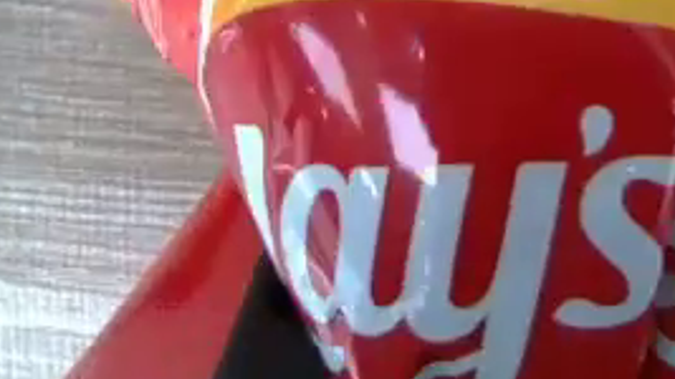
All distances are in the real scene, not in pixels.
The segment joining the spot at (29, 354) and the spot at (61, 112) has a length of 2 inches.
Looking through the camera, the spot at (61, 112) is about 7 inches away.
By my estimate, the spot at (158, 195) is 7 inches from the camera.
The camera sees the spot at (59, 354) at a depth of 8 inches.
